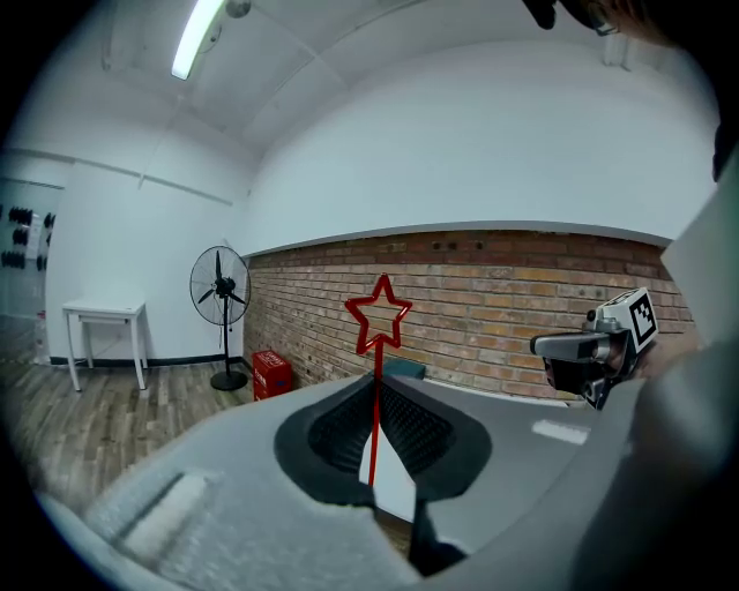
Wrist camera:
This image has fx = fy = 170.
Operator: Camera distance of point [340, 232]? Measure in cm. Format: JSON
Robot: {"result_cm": 90.4}
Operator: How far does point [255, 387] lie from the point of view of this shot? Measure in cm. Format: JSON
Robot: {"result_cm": 117.0}
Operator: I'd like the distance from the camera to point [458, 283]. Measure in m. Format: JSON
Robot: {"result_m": 0.703}
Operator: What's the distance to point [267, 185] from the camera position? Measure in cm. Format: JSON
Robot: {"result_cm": 159.4}
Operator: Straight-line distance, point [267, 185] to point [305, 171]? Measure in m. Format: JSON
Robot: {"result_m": 0.792}
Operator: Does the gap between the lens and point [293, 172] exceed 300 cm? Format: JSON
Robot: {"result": false}
